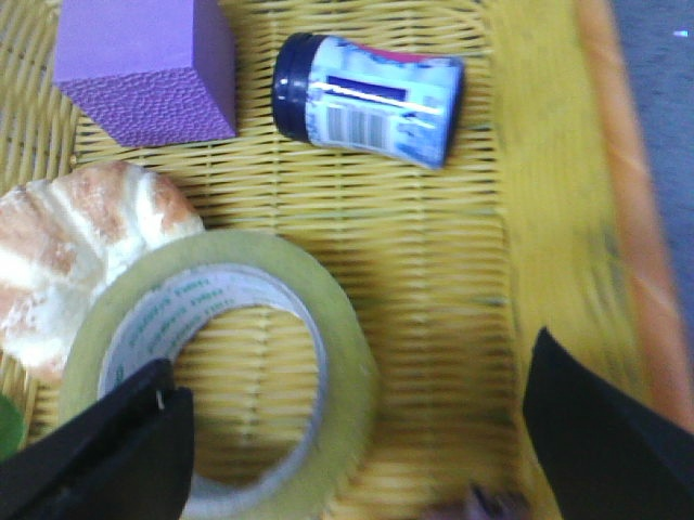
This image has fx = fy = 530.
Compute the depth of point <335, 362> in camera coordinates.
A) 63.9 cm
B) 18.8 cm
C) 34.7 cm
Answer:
B
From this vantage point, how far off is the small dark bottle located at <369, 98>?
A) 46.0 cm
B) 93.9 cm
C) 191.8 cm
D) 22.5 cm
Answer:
D
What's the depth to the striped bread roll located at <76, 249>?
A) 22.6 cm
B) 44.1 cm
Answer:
A
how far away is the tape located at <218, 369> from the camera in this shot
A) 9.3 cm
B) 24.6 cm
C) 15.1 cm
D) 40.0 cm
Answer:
B
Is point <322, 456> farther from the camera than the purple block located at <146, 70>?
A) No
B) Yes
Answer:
A
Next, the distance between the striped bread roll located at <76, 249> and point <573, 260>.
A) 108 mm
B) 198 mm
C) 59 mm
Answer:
B
